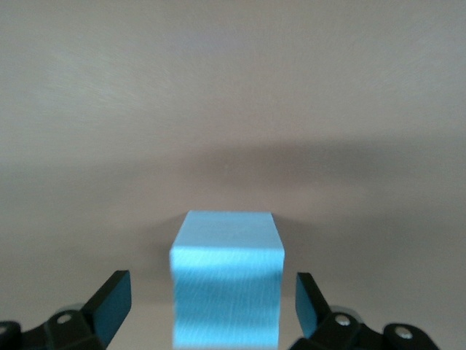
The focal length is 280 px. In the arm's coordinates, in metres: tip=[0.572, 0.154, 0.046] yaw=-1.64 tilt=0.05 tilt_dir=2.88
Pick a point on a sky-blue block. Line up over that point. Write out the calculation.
Sky-blue block: pixel (227, 254)
Going straight down, the gripper lands at: (216, 278)
Offset right in the image ≈ 0.007 m
Offset up in the image ≈ 0.022 m
Image right, in the arm's axes = (cos(yaw), sin(yaw)) = (cos(-1.64), sin(-1.64)) = (-0.069, -0.998)
Image up, in the arm's axes = (-sin(yaw), cos(yaw)) = (0.998, -0.069)
Move = offset right · image right + offset up · image up = 0.007 · (-0.069, -0.998) + 0.022 · (0.998, -0.069) = (0.021, -0.009) m
Target = tip + move = (0.572, 0.154) + (0.021, -0.009) = (0.593, 0.145) m
Distance to move = √(0.021² + (-0.009)²) = 0.023 m
Lined up before moving (within 0.02 m)? 0.023 ≥ 0.02, so no
